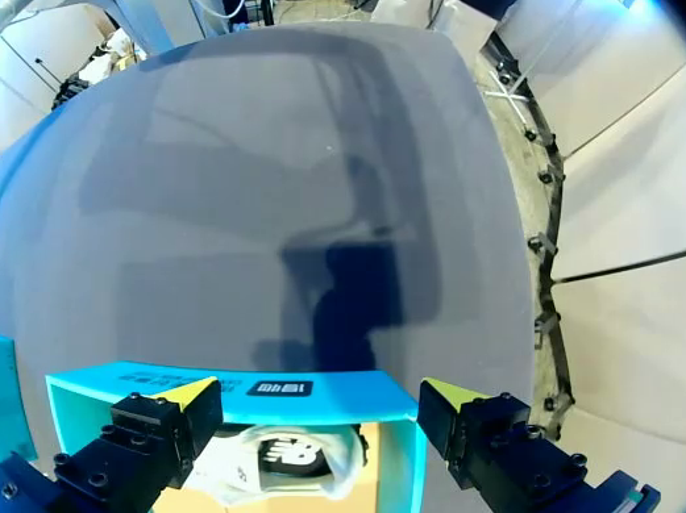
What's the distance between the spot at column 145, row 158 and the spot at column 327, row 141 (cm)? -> roughly 29.1cm
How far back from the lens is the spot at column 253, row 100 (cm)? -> roughly 37.2cm
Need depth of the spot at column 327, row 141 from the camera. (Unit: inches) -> roughly 14.2in
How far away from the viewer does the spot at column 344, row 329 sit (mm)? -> roughly 311mm
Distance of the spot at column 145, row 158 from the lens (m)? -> roughly 0.344m
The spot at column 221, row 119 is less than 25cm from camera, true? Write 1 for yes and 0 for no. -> 0
